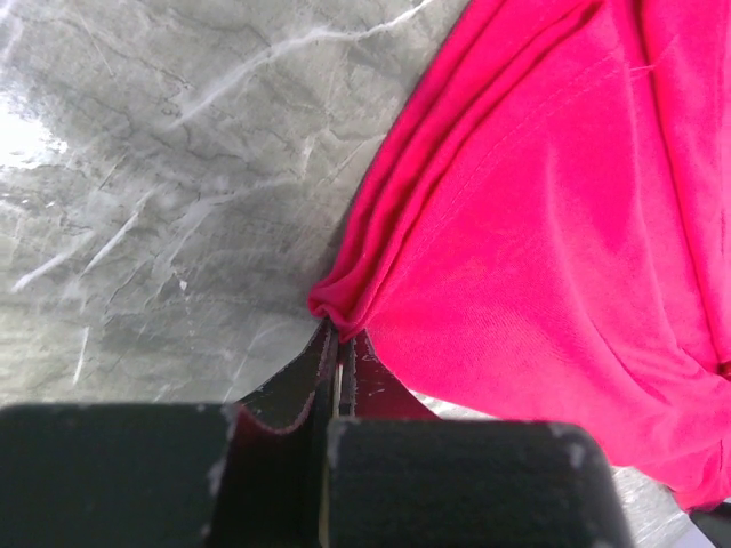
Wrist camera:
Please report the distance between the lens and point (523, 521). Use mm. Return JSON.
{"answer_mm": 29}
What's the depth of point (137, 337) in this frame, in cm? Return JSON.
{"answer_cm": 13.0}
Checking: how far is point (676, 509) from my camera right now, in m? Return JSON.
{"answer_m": 0.550}
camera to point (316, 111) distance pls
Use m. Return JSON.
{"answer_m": 0.119}
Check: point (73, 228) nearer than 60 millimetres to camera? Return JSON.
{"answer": false}
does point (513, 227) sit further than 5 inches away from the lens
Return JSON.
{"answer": true}
